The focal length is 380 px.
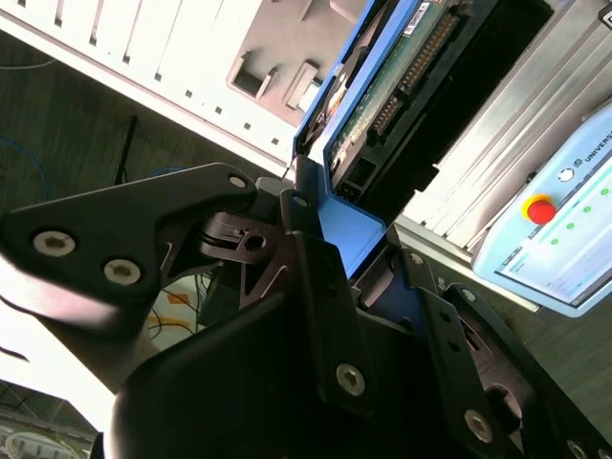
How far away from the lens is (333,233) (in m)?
0.14

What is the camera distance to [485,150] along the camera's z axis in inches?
18.88

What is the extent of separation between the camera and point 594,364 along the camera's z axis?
5.949ft

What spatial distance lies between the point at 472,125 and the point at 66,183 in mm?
1498

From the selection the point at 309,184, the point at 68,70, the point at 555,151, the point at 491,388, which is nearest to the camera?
the point at 491,388

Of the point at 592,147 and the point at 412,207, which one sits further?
the point at 412,207

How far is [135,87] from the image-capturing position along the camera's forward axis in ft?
1.50

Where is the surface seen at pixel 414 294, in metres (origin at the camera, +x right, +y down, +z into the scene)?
(0.031, 0.019, 0.107)

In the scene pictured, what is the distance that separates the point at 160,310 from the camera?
1.57 meters

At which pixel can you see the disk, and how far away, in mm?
[398,82], 120 mm

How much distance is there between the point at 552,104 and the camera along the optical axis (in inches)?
17.59

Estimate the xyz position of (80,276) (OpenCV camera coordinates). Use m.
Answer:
(-0.039, 0.009, 0.065)

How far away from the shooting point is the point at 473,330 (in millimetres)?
113

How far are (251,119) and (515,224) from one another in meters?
0.36

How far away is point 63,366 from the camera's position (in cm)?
6.9

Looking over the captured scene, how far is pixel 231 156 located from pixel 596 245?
110.7cm

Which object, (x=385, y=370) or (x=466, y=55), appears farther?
(x=466, y=55)

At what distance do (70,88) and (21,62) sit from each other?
15.9 cm
